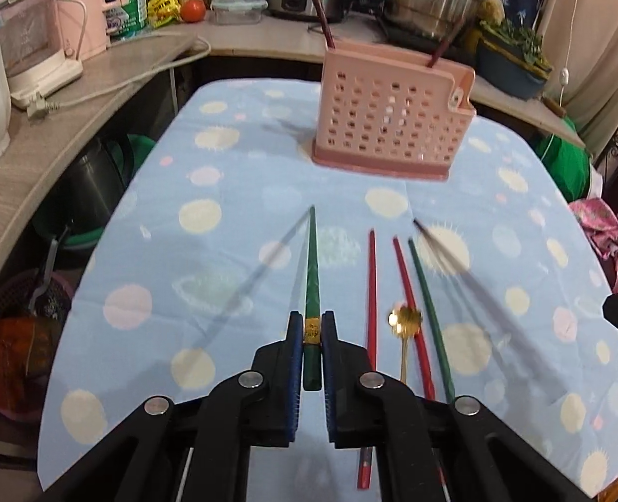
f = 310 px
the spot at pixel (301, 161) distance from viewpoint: 36.5 centimetres
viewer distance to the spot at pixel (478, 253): 30.4 centimetres
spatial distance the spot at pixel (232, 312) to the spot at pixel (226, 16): 76.2 centimetres
